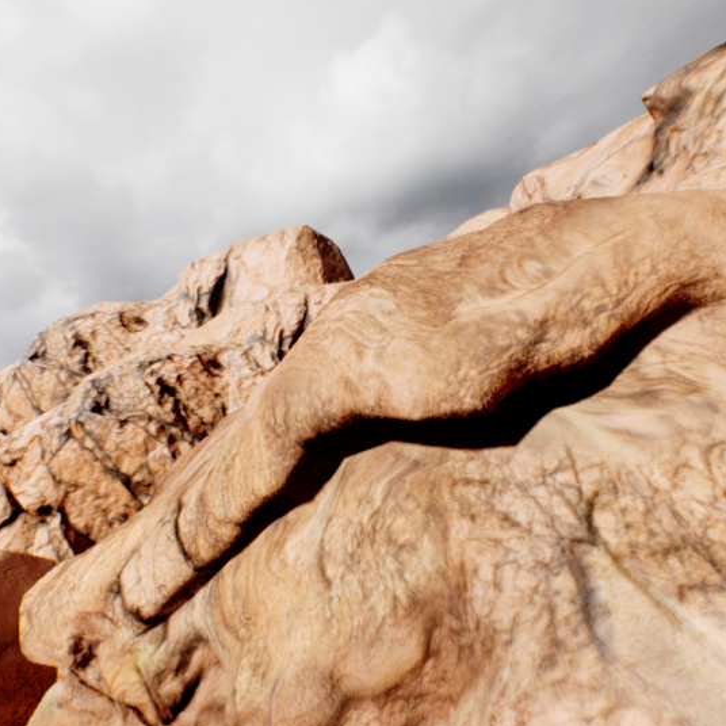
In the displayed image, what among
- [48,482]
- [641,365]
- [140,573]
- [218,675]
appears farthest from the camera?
[48,482]

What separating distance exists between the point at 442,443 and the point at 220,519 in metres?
4.87

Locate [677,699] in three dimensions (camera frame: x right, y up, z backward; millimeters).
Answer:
(3035, -3247, -4189)

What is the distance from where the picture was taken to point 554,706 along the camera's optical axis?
473 cm

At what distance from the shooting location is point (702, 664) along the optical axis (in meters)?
4.25

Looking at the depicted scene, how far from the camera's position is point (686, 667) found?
14.1 feet

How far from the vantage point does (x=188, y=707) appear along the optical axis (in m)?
9.38

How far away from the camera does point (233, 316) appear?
174 ft

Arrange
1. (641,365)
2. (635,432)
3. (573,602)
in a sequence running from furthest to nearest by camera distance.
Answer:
(641,365)
(635,432)
(573,602)

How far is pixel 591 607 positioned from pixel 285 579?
5.16 meters

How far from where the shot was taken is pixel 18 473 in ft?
122

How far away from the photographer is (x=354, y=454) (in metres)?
8.70

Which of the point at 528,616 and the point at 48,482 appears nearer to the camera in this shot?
the point at 528,616

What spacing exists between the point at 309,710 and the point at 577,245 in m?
8.95

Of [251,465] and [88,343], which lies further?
[88,343]

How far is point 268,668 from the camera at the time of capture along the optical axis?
797 cm

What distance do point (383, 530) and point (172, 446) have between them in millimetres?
35062

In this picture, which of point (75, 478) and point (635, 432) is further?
point (75, 478)

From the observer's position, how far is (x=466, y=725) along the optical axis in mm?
5450

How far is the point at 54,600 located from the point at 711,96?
3572 centimetres

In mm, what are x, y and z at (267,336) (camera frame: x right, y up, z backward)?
(-10446, 2870, -47286)

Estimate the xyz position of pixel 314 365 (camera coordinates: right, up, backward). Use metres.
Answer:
(-0.93, -0.04, -8.32)

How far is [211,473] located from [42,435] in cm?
3708
